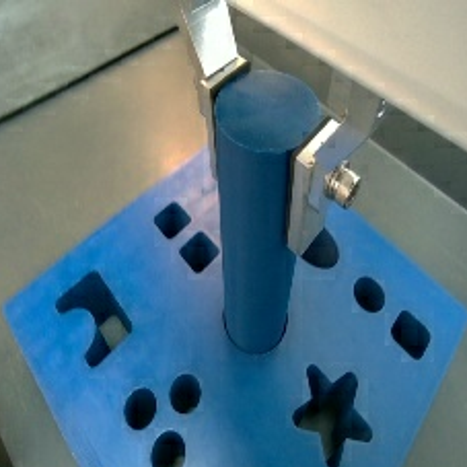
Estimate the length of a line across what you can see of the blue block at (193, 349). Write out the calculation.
True size: about 24.6 cm
Edge pixels: (39, 278), (408, 449)
Apparent size = sqrt((408 - 39)^2 + (449 - 278)^2) = 407 px
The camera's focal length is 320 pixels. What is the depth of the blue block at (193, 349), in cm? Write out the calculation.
Depth = focal length * true size / apparent size = 320 * 24.6 / 407 = 19.3 cm
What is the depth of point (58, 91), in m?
0.385
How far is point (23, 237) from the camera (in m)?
0.289
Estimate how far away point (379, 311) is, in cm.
21.7
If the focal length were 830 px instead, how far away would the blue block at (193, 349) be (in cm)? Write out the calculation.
Depth = focal length * true size / apparent size = 830 * 24.6 / 407 = 50.2 cm
